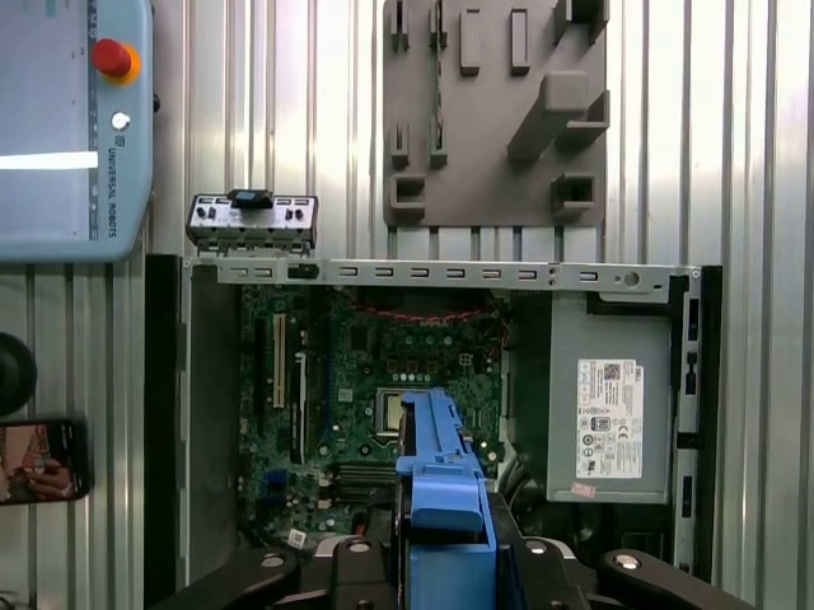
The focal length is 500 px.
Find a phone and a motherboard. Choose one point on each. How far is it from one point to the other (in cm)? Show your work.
Phone: pixel (43, 451), depth ~ 47.9 cm
Motherboard: pixel (332, 356), depth ~ 46.9 cm
Offset across the image ~ 29.6 cm
Depth offset = 47.9 - 46.9 = 1.0 cm
Straight-line distance = sqrt(offset across the image**2 + depth offset**2) = sqrt(29.6**2 + 1.0**2) = 29.6 cm
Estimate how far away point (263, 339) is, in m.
0.467
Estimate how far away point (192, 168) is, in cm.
48.4
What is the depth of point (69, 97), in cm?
45.1
